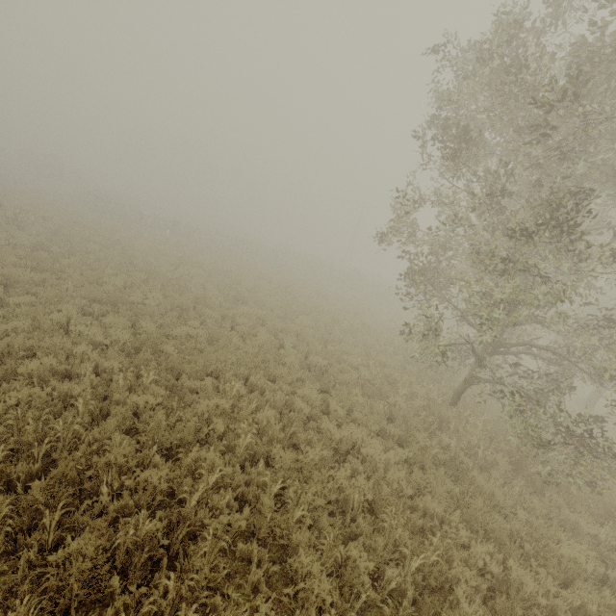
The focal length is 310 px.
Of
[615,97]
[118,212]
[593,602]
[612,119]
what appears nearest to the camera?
[593,602]

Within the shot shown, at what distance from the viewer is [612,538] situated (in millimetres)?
6797

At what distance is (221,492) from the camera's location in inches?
177

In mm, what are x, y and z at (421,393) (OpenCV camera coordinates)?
(3896, 2934, 10609)

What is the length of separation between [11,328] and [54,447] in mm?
4165

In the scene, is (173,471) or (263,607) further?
(173,471)

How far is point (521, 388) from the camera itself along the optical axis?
867 cm

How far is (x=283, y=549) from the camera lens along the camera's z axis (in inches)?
181

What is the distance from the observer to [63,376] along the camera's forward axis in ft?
21.7

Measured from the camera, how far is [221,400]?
645cm

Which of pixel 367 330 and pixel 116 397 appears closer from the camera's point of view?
pixel 116 397

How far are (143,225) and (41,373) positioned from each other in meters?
27.2

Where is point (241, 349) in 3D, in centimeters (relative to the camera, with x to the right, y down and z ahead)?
(-223, 140, 1028)

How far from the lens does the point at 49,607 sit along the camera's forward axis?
297 cm

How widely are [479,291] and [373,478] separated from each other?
4.59 meters

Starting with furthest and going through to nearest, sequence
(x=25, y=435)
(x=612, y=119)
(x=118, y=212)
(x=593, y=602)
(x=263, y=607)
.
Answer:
(x=118, y=212) > (x=612, y=119) > (x=593, y=602) > (x=25, y=435) > (x=263, y=607)

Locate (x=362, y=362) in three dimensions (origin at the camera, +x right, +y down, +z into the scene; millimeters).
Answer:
(2090, 2090, 11836)

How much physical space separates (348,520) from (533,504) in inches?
186

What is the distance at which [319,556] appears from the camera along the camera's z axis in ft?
13.9

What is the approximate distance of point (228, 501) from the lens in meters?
4.82

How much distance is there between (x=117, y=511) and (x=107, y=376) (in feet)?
11.7

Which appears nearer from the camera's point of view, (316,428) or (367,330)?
(316,428)

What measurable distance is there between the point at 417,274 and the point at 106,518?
30.7 ft
